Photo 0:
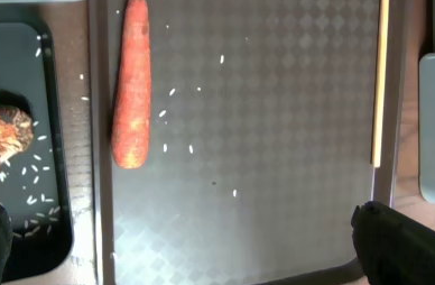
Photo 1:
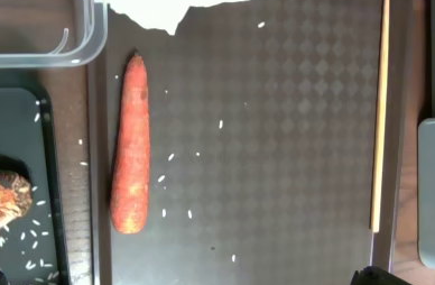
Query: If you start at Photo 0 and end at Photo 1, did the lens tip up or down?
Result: up
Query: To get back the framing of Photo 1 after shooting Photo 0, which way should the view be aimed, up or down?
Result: up
